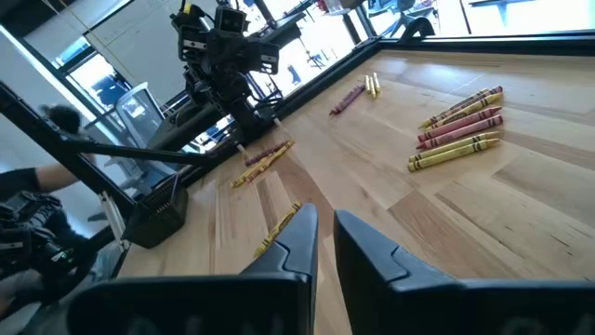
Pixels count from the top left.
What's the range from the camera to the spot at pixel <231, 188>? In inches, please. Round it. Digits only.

23

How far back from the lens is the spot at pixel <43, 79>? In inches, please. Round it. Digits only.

119

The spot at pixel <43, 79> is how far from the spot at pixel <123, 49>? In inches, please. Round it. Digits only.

37

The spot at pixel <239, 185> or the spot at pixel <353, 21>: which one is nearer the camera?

spot at pixel <239, 185>

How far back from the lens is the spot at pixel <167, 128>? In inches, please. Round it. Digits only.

47

